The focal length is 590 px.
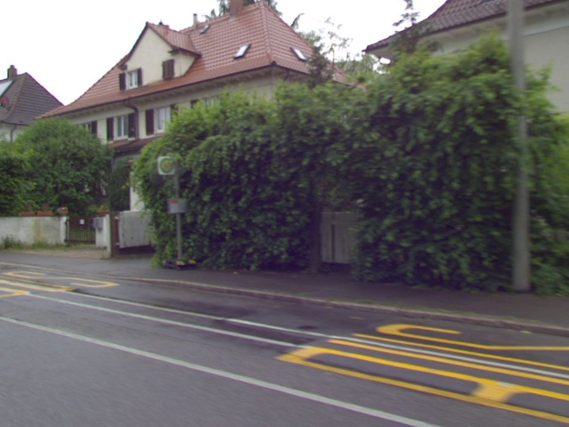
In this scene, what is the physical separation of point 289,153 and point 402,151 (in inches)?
91.0

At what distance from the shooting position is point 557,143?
955cm

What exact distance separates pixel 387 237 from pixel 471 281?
1.61 meters

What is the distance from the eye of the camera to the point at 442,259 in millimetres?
9626

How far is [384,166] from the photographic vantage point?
10.1 metres

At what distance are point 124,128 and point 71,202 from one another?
686 cm

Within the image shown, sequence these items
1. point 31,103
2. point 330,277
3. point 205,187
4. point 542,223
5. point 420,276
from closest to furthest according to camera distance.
point 542,223, point 420,276, point 330,277, point 205,187, point 31,103

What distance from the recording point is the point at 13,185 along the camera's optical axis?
2136cm

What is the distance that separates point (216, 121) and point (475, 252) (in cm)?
683

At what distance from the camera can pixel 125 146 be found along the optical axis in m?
30.9

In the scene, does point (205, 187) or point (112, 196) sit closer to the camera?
point (205, 187)

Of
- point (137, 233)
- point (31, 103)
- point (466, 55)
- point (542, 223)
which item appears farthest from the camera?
point (31, 103)

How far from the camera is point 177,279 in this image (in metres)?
12.0

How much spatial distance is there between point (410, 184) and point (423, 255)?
120cm

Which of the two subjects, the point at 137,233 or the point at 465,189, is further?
the point at 137,233

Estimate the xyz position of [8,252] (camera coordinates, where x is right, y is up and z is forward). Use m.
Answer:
(-9.66, -1.31, 20.67)

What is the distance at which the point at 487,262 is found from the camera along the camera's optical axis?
9545mm

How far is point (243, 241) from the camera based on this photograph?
41.5ft

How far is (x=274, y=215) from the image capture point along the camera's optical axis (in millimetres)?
12115

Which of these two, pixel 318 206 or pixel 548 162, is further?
pixel 318 206

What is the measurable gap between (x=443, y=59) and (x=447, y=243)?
293 centimetres

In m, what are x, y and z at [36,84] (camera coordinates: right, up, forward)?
(-19.83, 10.02, 46.72)

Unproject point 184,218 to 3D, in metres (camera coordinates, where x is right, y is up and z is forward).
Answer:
(-2.28, -0.11, 13.60)
